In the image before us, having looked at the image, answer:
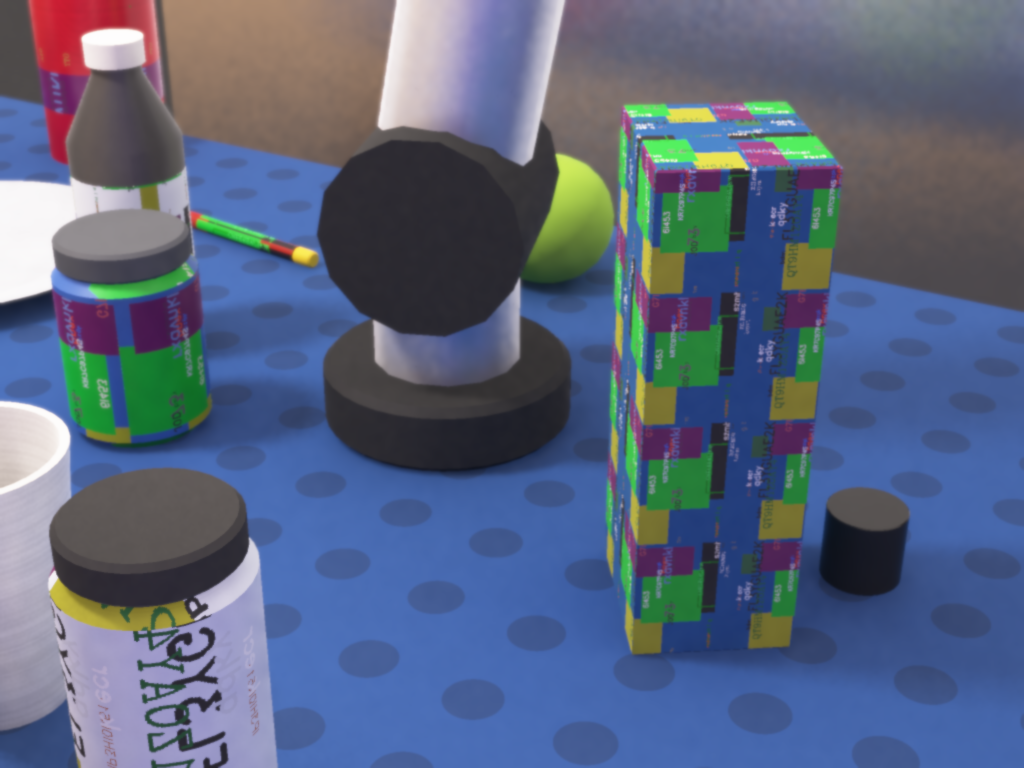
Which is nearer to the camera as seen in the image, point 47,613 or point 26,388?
point 47,613

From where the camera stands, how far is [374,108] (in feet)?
4.746

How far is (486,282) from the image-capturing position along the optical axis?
26.75 inches

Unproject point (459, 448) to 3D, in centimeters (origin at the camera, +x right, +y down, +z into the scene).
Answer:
(-2.5, 3.1, 71.3)

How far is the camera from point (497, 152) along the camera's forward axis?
0.676m

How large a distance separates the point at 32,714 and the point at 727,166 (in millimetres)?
322

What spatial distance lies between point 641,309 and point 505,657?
6.03 inches

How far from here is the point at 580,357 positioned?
834 mm

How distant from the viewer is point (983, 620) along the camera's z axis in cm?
61.7

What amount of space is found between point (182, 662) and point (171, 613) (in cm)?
1.6

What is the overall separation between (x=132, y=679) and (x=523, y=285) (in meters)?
0.520

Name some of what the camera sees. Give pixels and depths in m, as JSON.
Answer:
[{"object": "jar", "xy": [131, 327], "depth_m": 0.707}, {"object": "pen", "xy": [254, 240], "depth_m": 0.966}]

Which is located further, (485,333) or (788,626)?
(485,333)

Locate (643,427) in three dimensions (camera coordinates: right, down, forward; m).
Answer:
(0.048, 0.016, 0.548)

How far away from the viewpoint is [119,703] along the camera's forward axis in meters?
0.443

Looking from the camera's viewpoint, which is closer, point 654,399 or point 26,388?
point 654,399

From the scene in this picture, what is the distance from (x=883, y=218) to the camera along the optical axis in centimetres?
122.4

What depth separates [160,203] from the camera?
0.785m
